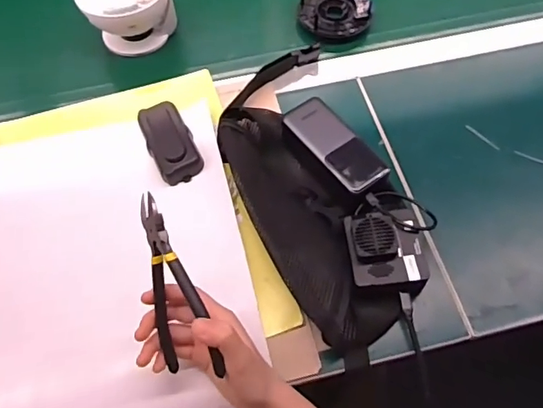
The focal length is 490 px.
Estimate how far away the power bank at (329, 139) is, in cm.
53.9
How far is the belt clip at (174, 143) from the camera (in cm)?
58.8
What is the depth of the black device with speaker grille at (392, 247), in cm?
49.8
